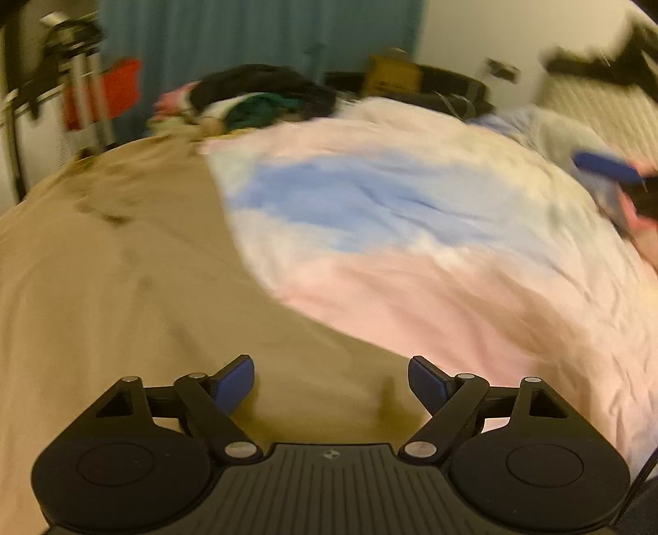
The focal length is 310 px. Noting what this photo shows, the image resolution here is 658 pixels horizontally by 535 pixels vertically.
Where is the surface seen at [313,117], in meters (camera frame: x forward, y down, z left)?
(1.062, -0.649, 0.102)

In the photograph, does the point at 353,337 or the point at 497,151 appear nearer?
the point at 353,337

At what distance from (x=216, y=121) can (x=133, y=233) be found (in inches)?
34.93

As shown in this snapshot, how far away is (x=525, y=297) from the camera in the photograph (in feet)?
1.003

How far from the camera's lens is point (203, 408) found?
75 millimetres

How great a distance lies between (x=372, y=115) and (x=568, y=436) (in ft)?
2.158

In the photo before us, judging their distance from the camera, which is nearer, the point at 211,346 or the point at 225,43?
the point at 211,346

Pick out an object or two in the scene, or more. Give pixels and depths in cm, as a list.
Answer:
- pastel duvet [411, 230]: 35.2 cm

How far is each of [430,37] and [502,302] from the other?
1.782 meters

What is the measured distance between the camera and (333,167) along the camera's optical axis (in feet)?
1.412

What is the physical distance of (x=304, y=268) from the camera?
0.939ft

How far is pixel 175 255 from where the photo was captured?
10.43 inches

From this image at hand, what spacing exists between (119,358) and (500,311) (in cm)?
34.7

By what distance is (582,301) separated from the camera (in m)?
0.324

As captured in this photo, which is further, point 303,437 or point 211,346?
point 211,346

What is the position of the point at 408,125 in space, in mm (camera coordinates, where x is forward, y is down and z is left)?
(560, -330, -142)

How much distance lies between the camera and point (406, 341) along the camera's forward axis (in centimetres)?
23.6

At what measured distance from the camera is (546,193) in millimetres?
473
